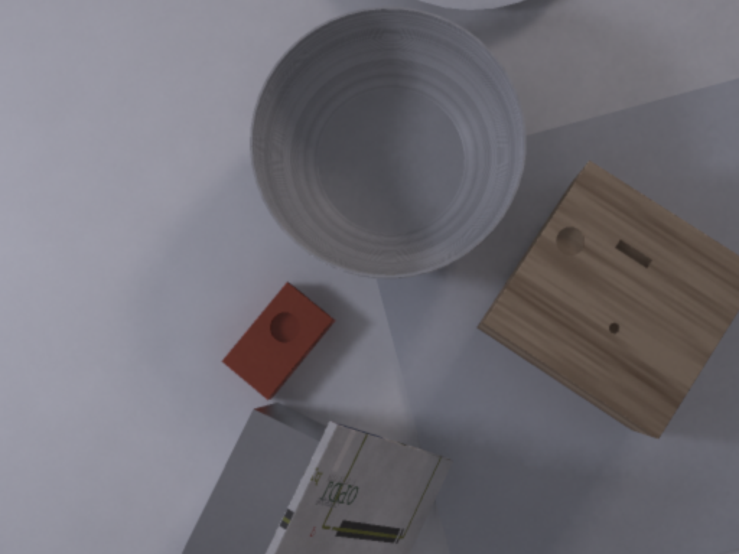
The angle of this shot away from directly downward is 6°.
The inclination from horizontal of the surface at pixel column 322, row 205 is 37°.
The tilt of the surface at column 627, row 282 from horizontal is 0°.
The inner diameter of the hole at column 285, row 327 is 18 millimeters.
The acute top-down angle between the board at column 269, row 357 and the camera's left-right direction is 51°.
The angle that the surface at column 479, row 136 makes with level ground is 42°.
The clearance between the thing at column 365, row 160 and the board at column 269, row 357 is 31 millimeters.
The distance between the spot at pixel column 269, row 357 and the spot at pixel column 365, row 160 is 137 millimeters.
